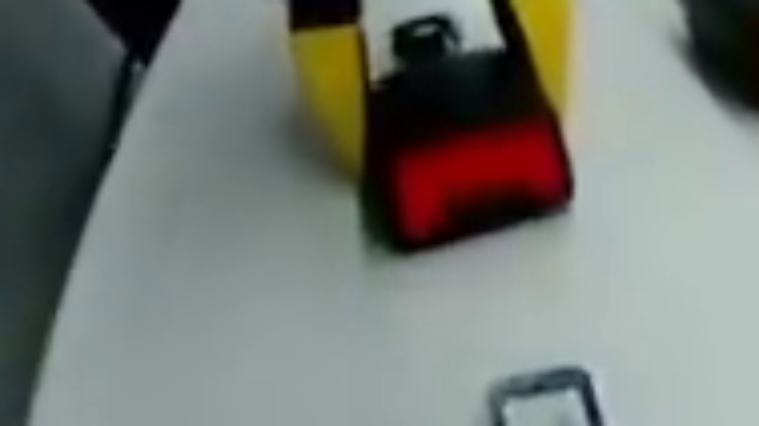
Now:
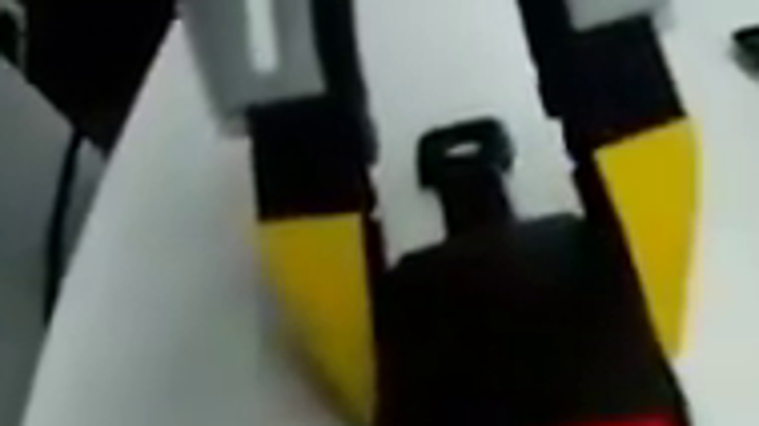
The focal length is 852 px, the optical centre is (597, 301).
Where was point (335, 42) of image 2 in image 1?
out of view
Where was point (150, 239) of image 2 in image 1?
[188, 105]
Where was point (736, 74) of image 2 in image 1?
out of view
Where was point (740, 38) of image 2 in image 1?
out of view
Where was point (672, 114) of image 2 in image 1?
out of view
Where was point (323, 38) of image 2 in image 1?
out of view
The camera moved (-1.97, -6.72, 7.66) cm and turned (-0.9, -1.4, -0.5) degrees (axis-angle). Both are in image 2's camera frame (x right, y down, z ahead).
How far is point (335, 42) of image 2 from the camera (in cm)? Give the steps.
In image 1: out of view, so can't triangulate
Depth ≈ 15.5 cm
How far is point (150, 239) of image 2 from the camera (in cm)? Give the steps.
In image 1: (188, 105)
Lens distortion: too large to triangulate
Depth ≈ 23.9 cm
